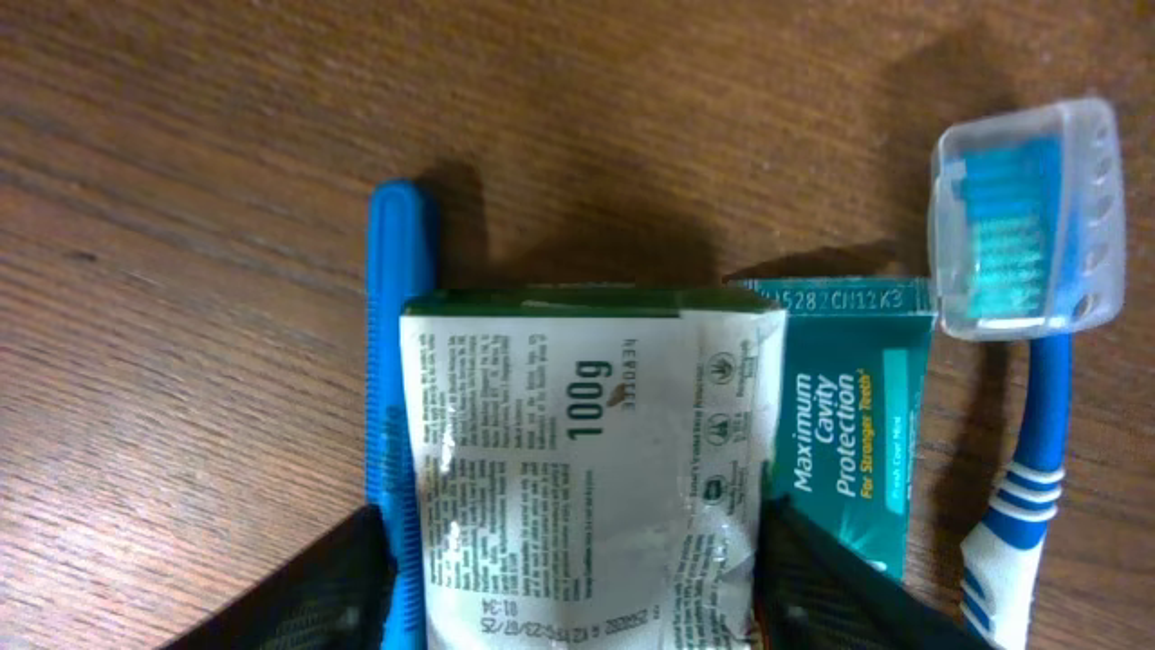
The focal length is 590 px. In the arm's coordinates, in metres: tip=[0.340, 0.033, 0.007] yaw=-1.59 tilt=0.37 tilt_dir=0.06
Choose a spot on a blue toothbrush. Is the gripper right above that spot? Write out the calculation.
Blue toothbrush: at (403, 217)
Where the gripper would land: (573, 534)
Error right in the image ≈ -0.030 m
Error up in the image ≈ 0.051 m
Image right, in the arm's axes = (cos(yaw), sin(yaw)) = (cos(-1.59), sin(-1.59)) = (-0.019, -1.000)
Image up, in the arm's axes = (-sin(yaw), cos(yaw)) = (1.000, -0.019)
Move = error right × image right + error up × image up = -0.030 × (-0.019, -1.000) + 0.051 × (1.000, -0.019) = (0.052, 0.029) m
Target = tip + move = (0.340, 0.033) + (0.052, 0.029) = (0.392, 0.062) m
Length of the move = √(0.052² + 0.029²) = 0.060 m
Lined up (within 0.02 m)? 0.060 ≥ 0.02, so no
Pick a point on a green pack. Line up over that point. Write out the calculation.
Green pack: at (859, 324)
Where the gripper would land: (573, 534)
Error right in the image ≈ 0.048 m
Error up in the image ≈ 0.034 m
Image right, in the arm's axes = (cos(yaw), sin(yaw)) = (cos(-1.59), sin(-1.59)) = (-0.019, -1.000)
Image up, in the arm's axes = (-sin(yaw), cos(yaw)) = (1.000, -0.019)
Move = error right × image right + error up × image up = 0.048 × (-0.019, -1.000) + 0.034 × (1.000, -0.019) = (0.033, -0.049) m
Target = tip + move = (0.340, 0.033) + (0.033, -0.049) = (0.373, -0.016) m
Length of the move = √(0.033² + (-0.049)²) = 0.059 m
Lined up before the move (within 0.02 m)? 0.059 ≥ 0.02, so no
